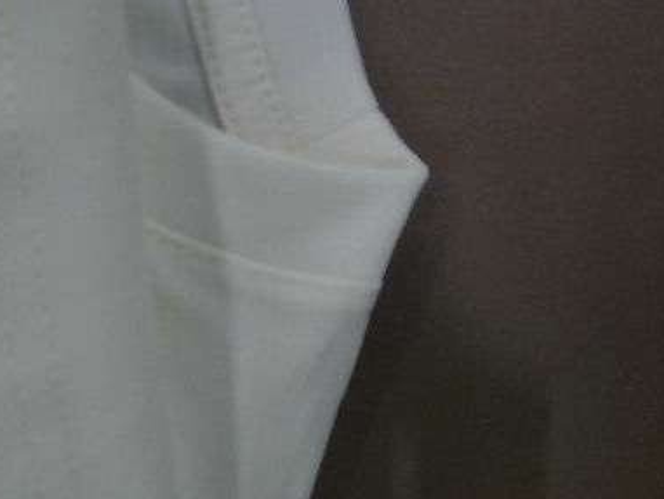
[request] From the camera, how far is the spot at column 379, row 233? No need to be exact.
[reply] About 144 mm.
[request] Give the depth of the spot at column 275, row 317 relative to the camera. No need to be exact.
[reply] Roughly 142 mm from the viewpoint.
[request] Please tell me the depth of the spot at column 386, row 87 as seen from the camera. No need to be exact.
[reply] It's about 150 mm away.
